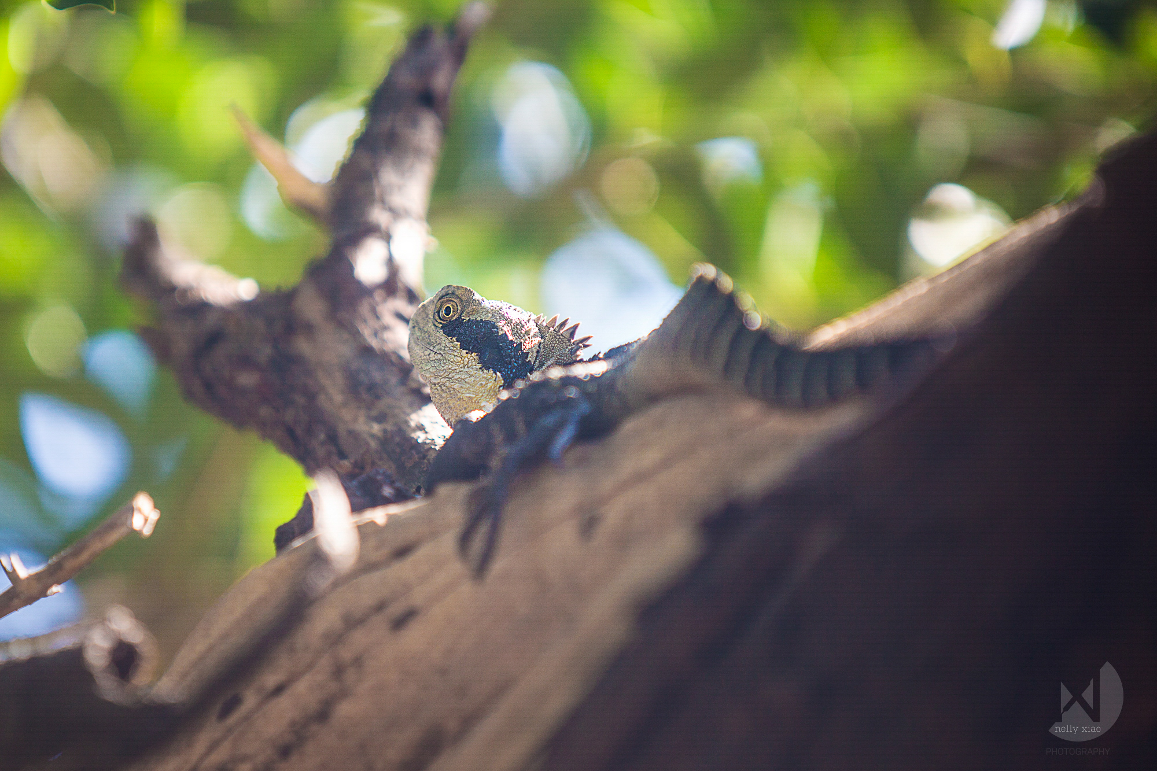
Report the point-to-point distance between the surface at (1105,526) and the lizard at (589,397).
roughly 151 mm
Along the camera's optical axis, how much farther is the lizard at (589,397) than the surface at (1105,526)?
roughly 88 mm
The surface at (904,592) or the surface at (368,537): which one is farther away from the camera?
the surface at (368,537)
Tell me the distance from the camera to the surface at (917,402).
roughly 203 mm
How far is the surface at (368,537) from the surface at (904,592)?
roughly 154 mm
